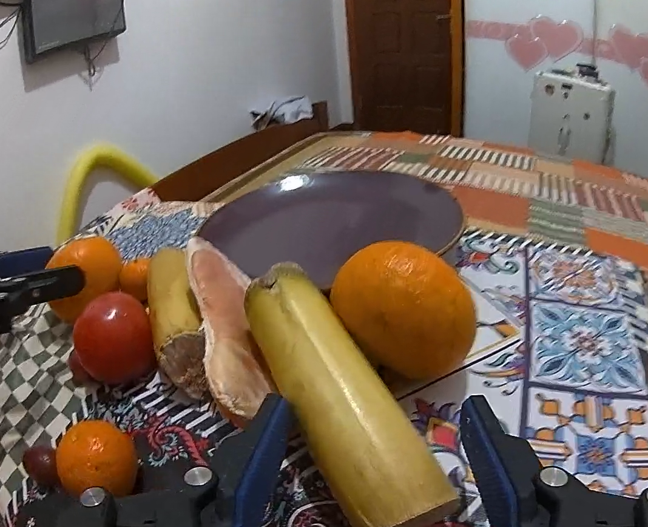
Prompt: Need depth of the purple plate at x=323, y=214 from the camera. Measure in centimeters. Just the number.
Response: 30.7

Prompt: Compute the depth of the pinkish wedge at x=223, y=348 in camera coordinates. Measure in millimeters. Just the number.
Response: 138

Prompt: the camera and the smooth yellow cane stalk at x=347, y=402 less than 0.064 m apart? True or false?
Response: False

